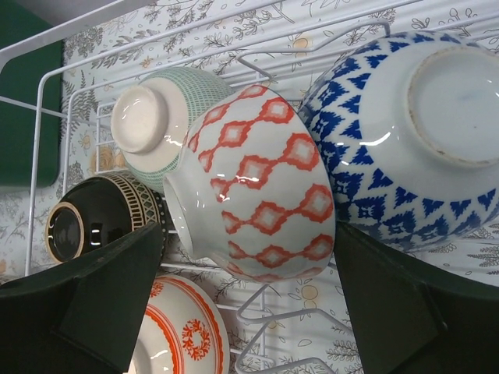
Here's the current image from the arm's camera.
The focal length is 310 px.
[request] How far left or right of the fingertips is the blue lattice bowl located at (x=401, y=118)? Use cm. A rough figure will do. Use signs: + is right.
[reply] +6
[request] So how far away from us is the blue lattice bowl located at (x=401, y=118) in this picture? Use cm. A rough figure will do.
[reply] 12
